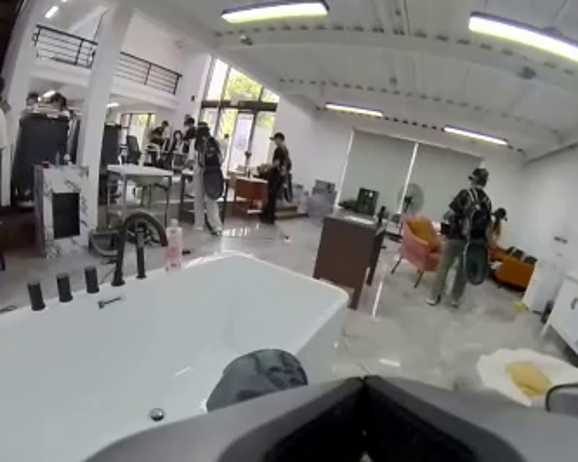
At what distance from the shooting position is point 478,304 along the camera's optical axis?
8.293 feet

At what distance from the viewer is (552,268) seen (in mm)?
2318

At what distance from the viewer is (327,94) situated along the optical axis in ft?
15.768

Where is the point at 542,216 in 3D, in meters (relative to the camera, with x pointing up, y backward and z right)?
(0.351, -3.194, 4.285)

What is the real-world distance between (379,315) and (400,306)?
364 millimetres

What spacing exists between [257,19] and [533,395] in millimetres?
4472

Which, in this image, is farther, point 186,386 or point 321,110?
point 321,110

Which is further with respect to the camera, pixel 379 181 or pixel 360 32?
pixel 379 181

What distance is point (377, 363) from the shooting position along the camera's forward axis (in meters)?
1.452

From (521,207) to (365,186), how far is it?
312.0cm

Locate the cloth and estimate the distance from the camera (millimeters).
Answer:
(257, 372), 517 millimeters

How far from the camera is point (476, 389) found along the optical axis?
974 mm

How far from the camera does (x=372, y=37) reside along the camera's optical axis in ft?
8.240

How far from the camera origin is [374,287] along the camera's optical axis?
106.13 inches

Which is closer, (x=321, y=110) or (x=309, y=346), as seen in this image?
(x=309, y=346)

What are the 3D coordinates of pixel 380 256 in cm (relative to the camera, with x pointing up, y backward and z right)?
(-40.9, -409.8, 149.7)

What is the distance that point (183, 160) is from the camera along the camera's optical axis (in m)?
4.376

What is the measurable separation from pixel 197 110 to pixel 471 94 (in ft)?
16.640
